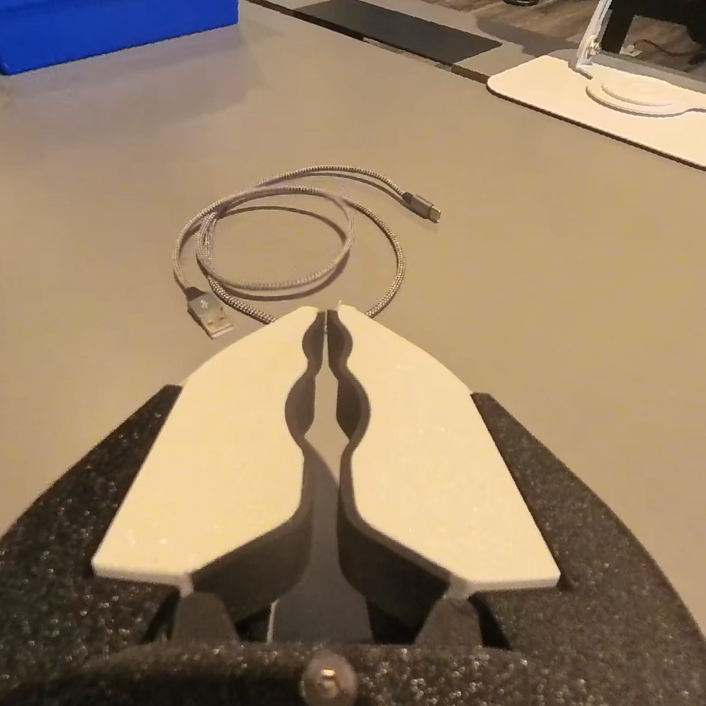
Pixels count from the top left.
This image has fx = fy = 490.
The distance between the lens and the bench at (564, 358) is 9 inches.
Of the dark mat at (400, 29) and the smaller connector at (422, 205), the lower depth value goes to the smaller connector.
The surface at (146, 26) lies at roughly 20 inches from the camera.
The depth at the surface at (472, 522) is 3 inches.
